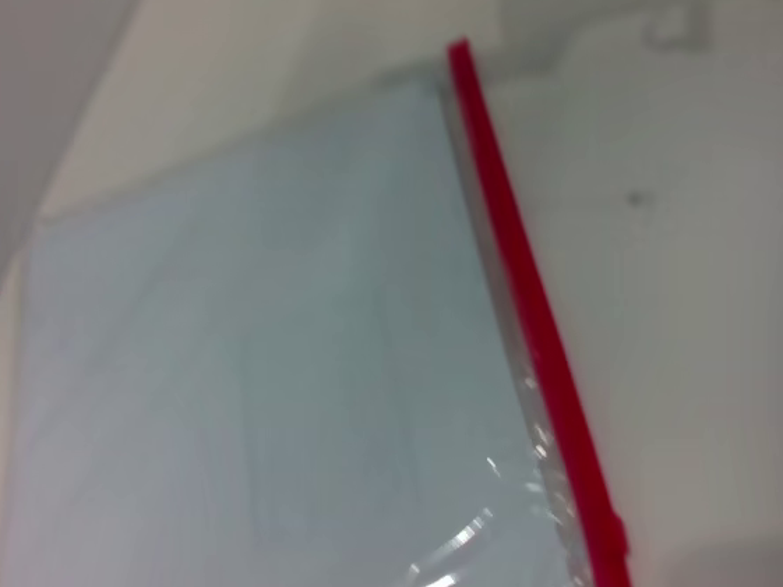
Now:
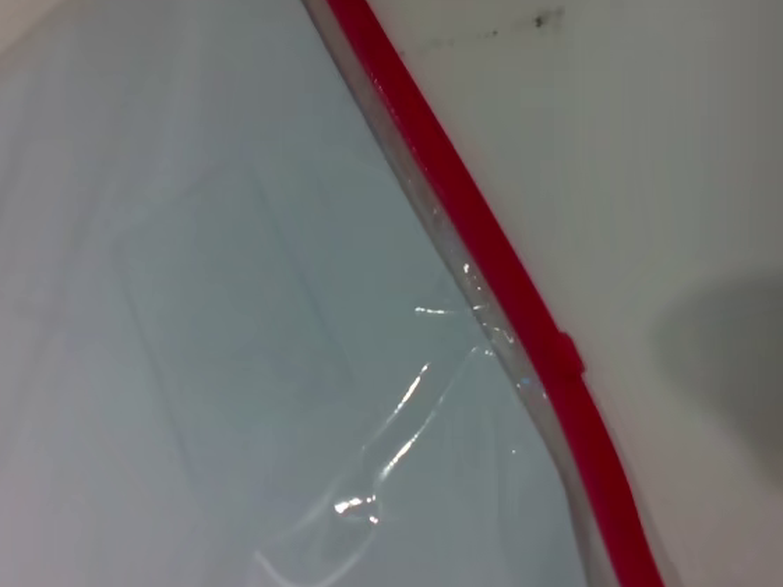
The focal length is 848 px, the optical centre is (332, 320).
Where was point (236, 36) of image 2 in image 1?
[369, 166]
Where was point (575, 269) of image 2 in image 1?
[641, 392]
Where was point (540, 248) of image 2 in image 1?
[612, 371]
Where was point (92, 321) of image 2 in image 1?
[200, 379]
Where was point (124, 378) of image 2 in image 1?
[220, 431]
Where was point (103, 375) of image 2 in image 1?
[201, 427]
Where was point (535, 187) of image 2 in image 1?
[613, 320]
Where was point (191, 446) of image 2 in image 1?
[271, 500]
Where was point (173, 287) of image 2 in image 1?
[278, 360]
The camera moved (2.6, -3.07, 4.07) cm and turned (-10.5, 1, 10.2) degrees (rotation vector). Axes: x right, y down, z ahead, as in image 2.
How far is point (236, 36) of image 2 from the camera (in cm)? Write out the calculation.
In image 1: (369, 166)
Lens distortion: small
With the camera's turn undone = (369, 166) rotated by (10.5, -1, -10.2) degrees = (312, -4)
Shift in x = 312 - 236 = 76 px
Pixels from centre = 312 - 332 = -20 px
Depth = (focal length * move right - pixels from centre * move ahead) / shift = (848 * 2.6 - (-20) * 4.07) / 76 = (2204.8 - (-81.4)) / 76 = 2286.2 / 76 = 30.1 cm
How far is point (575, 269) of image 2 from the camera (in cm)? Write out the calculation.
In image 1: (641, 392)
Lens distortion: small
With the camera's turn undone = (641, 392) rotated by (10.5, -1, -10.2) degrees = (621, 182)
Shift in y = 182 - 269 = -87 px
Pixels from centre = 182 - 320 = -138 px
Depth = (focal length * move down - pixels from centre * move ahead) / shift = (848 * (-3.07) - (-138) * 4.07) / (-87) = (-2603.36 - (-561.66)) / (-87) = -2041.7 / (-87) = 23.5 cm
